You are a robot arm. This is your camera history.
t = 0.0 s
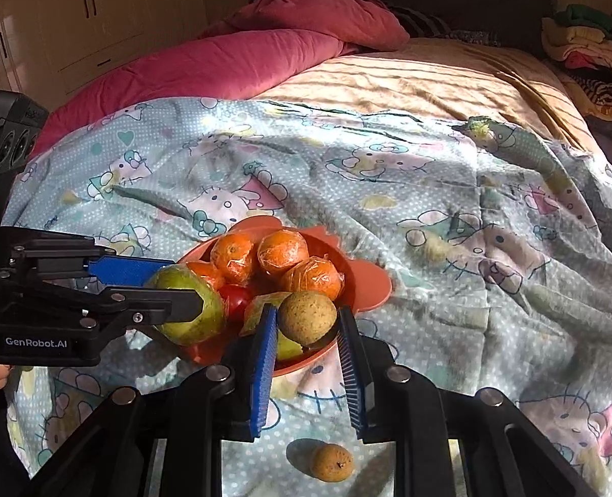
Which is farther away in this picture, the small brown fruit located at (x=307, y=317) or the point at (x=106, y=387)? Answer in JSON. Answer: {"estimate": "point at (x=106, y=387)"}
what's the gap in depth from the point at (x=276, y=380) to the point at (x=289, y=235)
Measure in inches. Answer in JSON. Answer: {"estimate_in": 2.1}
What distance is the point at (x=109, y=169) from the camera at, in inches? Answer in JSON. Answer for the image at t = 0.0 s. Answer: {"estimate_in": 15.1}
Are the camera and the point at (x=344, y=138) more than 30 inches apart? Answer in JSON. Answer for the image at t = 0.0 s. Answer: {"estimate": false}
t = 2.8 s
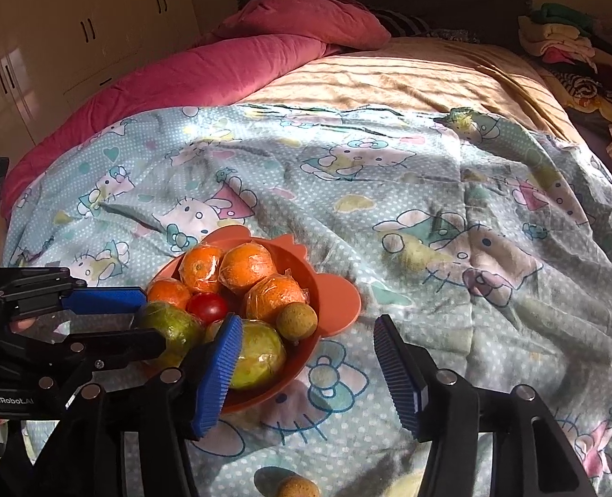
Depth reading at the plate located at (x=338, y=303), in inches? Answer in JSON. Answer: {"estimate_in": 6.5}
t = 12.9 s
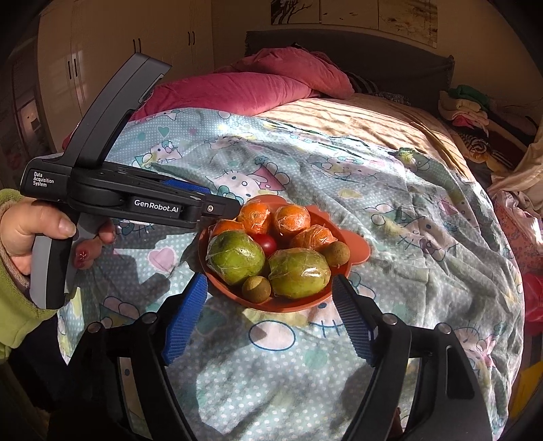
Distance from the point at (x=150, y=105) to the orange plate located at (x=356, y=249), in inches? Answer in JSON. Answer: {"estimate_in": 24.3}
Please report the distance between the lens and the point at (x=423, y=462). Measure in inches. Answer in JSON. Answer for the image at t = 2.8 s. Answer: {"estimate_in": 4.2}
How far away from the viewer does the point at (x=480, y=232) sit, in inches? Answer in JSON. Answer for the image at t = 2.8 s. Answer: {"estimate_in": 7.4}
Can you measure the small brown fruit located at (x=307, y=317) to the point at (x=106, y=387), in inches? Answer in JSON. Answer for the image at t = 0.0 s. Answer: {"estimate_in": 7.3}
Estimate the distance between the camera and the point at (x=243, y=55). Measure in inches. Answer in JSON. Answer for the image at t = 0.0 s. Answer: {"estimate_in": 22.9}
